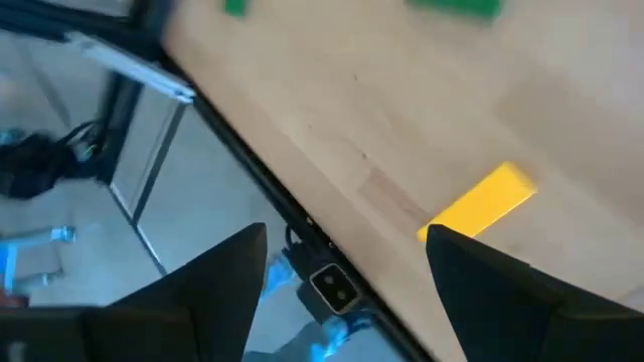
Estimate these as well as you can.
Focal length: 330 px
Along the optical axis, the point at 114,145 is offset behind the point at 299,245 by 19 cm.
The distance from the camera to the yellow bar at 478,204 is 25 cm.
Measured from the camera, the point at 380,128 is 30 cm away.
The point at 548,172 sits 23 cm from the camera.
Out of the point at 246,43 and the point at 450,52, the one further from the camera is the point at 246,43.
